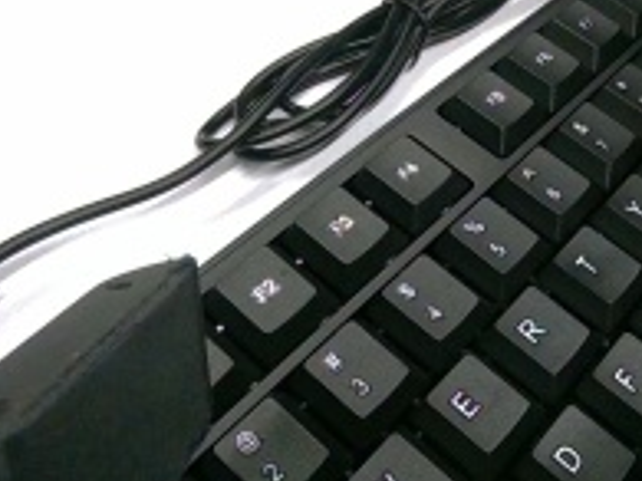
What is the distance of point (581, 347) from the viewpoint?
12.4 cm

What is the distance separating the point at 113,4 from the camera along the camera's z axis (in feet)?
0.679

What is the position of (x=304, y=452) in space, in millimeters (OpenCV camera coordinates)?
(-2, 34, 115)

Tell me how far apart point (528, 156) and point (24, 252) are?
0.108m

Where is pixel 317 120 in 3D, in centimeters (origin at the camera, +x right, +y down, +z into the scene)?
(0.0, -2.8, 17.1)

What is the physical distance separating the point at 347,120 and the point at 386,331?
0.202 feet

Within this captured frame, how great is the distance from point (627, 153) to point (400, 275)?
0.061 m

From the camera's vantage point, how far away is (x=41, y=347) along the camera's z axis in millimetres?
78

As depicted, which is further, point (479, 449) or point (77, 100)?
point (77, 100)

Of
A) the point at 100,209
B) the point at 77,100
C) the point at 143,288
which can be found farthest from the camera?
the point at 77,100

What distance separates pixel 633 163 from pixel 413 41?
0.220 feet

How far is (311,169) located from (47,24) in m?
0.084

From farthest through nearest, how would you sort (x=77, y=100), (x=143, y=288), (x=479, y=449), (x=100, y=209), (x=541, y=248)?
(x=77, y=100) > (x=100, y=209) > (x=541, y=248) > (x=479, y=449) > (x=143, y=288)

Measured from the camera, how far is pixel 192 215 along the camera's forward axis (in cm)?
16.8

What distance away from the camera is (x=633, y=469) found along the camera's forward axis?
0.112m

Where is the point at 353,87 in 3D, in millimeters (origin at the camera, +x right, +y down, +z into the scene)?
(9, -37, 174)

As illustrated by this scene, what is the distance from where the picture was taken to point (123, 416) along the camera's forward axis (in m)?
0.079

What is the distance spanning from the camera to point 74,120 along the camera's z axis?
0.605 feet

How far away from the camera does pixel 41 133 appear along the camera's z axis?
18.2cm

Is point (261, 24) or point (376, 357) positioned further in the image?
point (261, 24)

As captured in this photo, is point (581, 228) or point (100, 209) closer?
point (581, 228)

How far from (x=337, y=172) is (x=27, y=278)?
6.7 centimetres

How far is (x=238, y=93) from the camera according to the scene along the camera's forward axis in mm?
182
